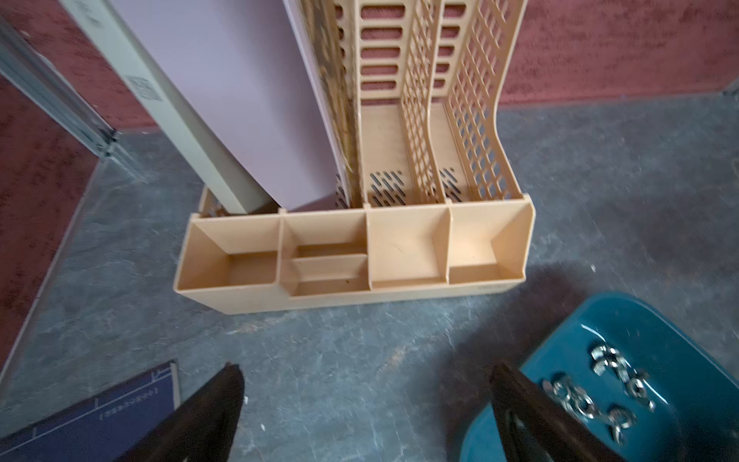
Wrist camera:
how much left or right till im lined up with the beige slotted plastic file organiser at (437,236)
About 7.8 cm to the right.
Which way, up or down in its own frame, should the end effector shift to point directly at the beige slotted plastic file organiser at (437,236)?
It's down.
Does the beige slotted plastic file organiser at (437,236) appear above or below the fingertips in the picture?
The beige slotted plastic file organiser at (437,236) appears above the fingertips in the picture.
